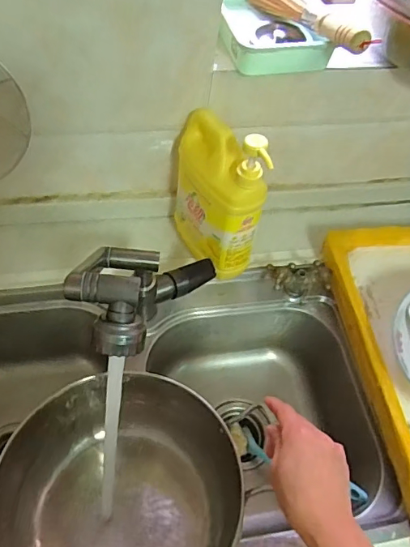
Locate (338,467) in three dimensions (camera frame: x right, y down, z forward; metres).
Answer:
(0.117, 0.170, 0.419)

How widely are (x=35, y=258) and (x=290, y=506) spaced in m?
0.53

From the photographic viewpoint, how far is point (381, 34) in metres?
0.61

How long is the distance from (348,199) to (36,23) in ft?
1.92

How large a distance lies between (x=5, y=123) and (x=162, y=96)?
19.8 centimetres

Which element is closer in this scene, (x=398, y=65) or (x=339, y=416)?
(x=398, y=65)

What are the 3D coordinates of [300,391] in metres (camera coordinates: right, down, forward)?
(0.158, 0.196, 0.792)

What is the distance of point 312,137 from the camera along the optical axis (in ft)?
2.33

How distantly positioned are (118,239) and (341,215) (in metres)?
0.39

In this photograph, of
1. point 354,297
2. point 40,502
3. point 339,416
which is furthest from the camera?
point 339,416

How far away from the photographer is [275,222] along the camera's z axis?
816 mm

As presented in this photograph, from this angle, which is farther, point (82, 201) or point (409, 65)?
point (82, 201)

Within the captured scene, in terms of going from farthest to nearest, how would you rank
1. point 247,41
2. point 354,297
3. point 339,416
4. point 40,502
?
point 339,416 → point 354,297 → point 247,41 → point 40,502

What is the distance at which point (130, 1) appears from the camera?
495 millimetres

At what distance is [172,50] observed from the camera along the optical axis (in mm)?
553

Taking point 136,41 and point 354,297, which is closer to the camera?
point 136,41

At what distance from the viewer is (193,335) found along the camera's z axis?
746 mm

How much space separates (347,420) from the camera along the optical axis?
2.467 feet

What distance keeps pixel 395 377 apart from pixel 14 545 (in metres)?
0.52

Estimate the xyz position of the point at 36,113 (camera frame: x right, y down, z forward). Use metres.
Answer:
(-0.216, -0.206, 0.590)

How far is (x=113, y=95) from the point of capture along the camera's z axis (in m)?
0.59

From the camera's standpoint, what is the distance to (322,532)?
37.3 centimetres

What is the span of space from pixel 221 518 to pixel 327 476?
18.4 cm
